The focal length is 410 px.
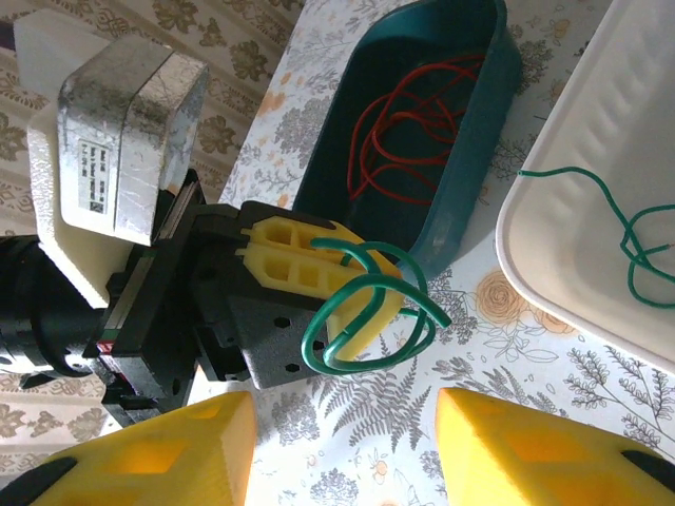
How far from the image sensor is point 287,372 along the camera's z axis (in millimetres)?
157

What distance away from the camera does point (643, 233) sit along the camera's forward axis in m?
0.244

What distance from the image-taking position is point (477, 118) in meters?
0.288

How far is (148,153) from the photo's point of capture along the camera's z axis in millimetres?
94

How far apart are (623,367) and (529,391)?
56 mm

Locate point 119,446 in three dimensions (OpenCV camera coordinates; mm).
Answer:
(-36, 32, 66)

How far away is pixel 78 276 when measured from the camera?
12.5 cm

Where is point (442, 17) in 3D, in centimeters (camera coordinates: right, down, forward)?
(8.8, -20.4, 35.3)

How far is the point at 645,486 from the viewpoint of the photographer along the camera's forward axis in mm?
55

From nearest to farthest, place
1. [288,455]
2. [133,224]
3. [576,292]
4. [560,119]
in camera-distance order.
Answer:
[133,224] < [560,119] < [576,292] < [288,455]

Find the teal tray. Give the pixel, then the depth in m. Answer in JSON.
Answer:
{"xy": [469, 195], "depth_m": 0.314}

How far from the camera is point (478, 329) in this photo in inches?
11.92

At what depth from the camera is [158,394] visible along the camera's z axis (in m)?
0.123

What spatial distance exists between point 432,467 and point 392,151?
11.15 inches

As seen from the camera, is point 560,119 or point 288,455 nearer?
point 560,119

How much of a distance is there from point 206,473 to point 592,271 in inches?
10.53

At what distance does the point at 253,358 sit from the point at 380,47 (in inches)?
13.99

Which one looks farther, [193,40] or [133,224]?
[193,40]
